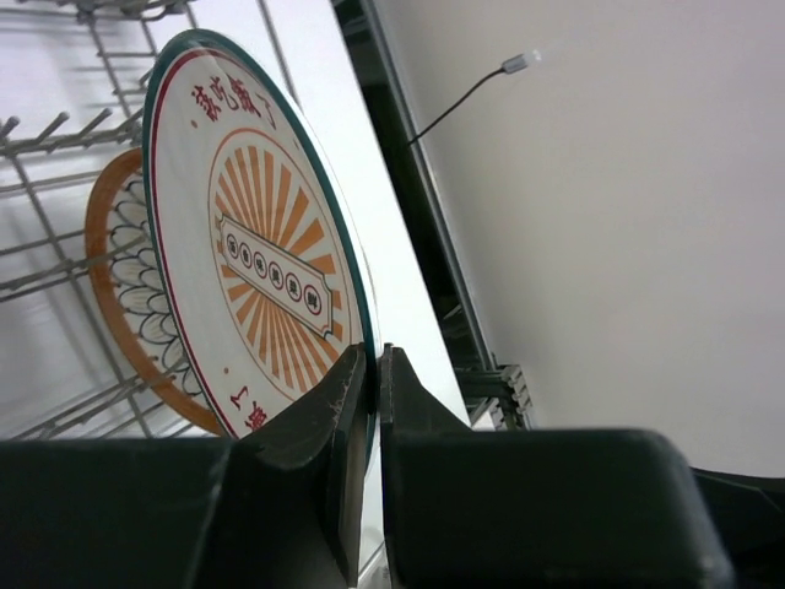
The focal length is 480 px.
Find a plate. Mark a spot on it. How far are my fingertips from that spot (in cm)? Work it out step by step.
Where the fingertips would meet: at (375, 354), depth ≈ 14.9 cm
Plate: at (126, 276), depth ≈ 35.9 cm
Ahead = object depth − fingertip depth = 35.9 − 14.9 = 21.0 cm
Right of the fingertips ≈ -19.7 cm
Down from the fingertips ≈ -3.2 cm
Straight-line distance = √(ahead² + right² + down²) = √(21.0² + (-19.7)² + (-3.2)²) = 29.0 cm
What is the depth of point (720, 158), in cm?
64.7
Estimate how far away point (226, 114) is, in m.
0.176
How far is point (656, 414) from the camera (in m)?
0.830
